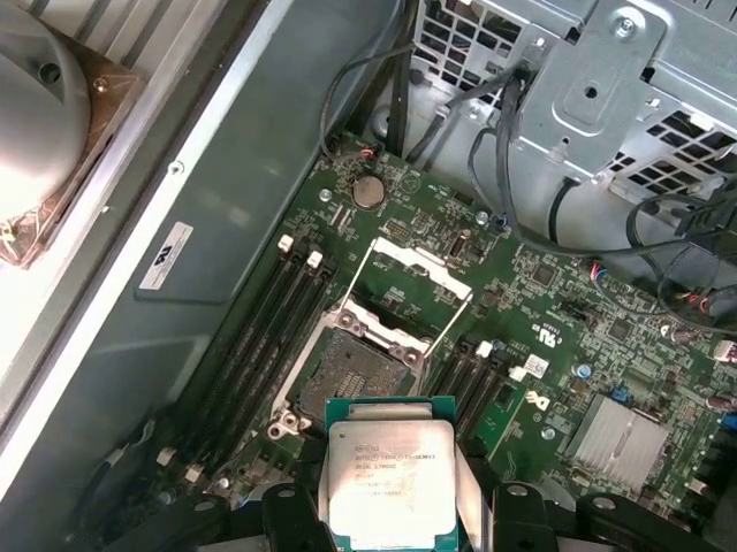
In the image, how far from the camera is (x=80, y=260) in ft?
0.47

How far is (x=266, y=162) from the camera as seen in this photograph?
0.748 ft

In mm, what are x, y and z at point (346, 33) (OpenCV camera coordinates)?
(-10, -130, 238)

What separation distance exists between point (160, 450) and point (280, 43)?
0.24 metres

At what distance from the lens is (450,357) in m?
0.28

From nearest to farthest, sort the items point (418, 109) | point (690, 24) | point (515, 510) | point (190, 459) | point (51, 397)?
point (515, 510), point (51, 397), point (690, 24), point (190, 459), point (418, 109)

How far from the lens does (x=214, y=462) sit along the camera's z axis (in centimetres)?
28.2

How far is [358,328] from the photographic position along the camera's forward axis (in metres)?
0.28

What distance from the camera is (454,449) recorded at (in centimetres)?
15.7

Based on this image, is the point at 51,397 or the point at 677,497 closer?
the point at 51,397

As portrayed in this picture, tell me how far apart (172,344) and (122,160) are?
0.16 m

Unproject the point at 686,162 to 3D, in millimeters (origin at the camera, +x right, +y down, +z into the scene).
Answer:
(179, -66, 252)

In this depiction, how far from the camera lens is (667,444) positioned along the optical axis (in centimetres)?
28.0

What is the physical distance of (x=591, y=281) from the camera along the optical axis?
288 mm

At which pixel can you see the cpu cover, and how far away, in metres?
(397, 251), 0.291 metres

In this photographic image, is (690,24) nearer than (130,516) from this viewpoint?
Yes

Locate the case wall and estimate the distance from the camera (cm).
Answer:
[220,220], 21.3 cm

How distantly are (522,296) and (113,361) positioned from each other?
0.748 ft

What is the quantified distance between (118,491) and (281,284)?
157 mm
